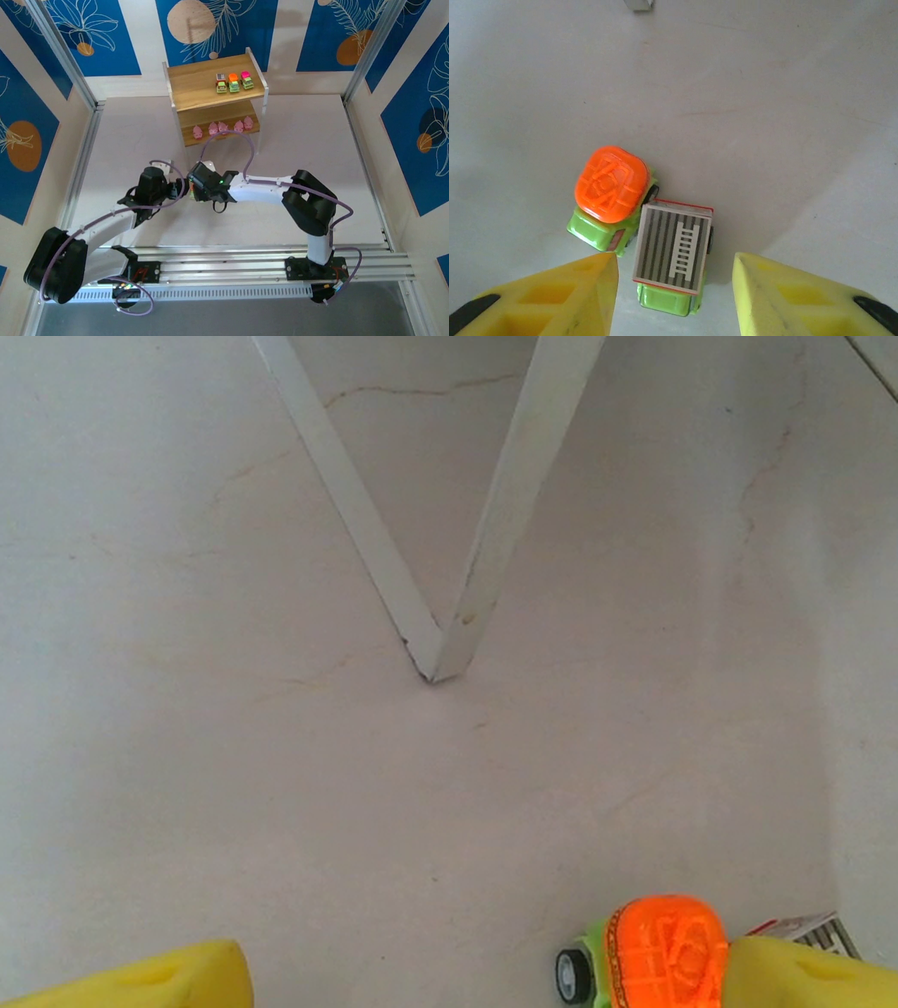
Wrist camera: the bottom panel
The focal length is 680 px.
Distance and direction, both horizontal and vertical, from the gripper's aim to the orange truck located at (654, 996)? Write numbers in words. Right: thirty-five millimetres / down: thirty-nine millimetres
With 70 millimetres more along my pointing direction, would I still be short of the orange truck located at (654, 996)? No
